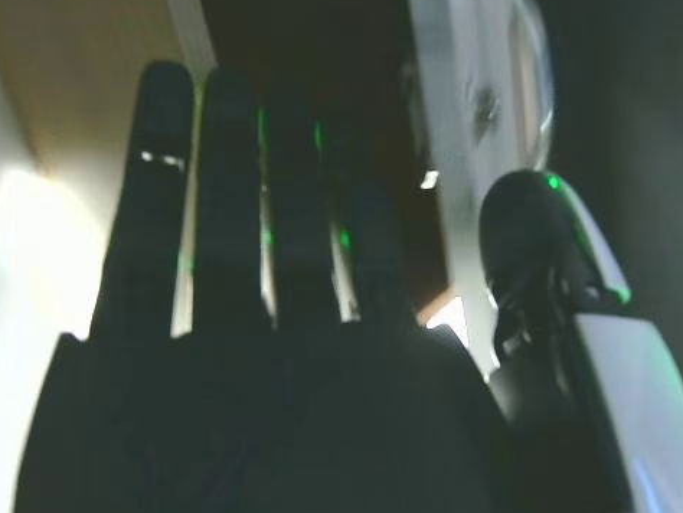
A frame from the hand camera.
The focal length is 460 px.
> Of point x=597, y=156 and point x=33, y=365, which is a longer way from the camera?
point x=597, y=156
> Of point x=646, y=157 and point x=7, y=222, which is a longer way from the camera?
point x=646, y=157
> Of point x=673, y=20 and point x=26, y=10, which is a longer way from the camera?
point x=673, y=20
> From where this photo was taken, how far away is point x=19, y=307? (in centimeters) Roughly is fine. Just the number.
31
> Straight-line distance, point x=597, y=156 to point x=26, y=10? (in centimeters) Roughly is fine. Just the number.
83
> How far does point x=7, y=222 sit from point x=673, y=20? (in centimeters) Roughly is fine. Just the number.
85
